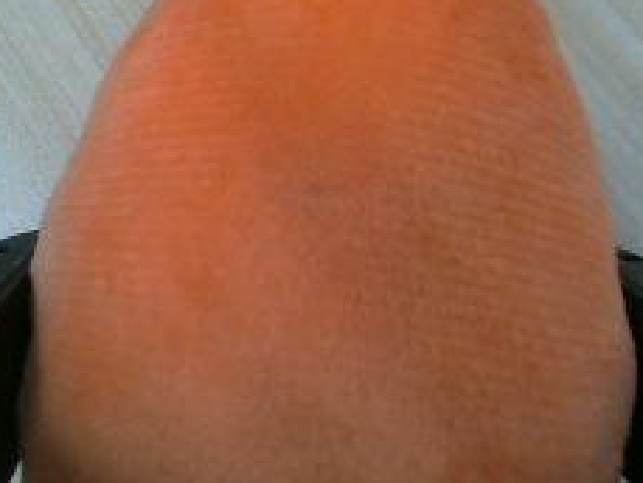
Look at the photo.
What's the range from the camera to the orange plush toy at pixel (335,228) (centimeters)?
6.4
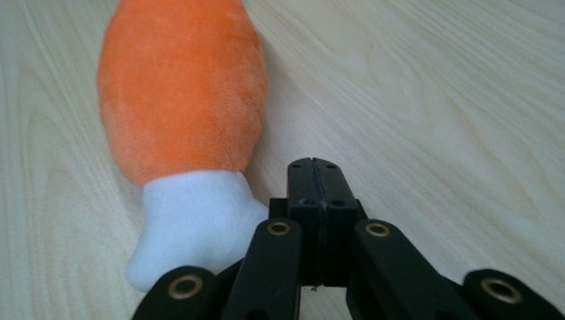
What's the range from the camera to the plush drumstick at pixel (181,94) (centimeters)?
11.0
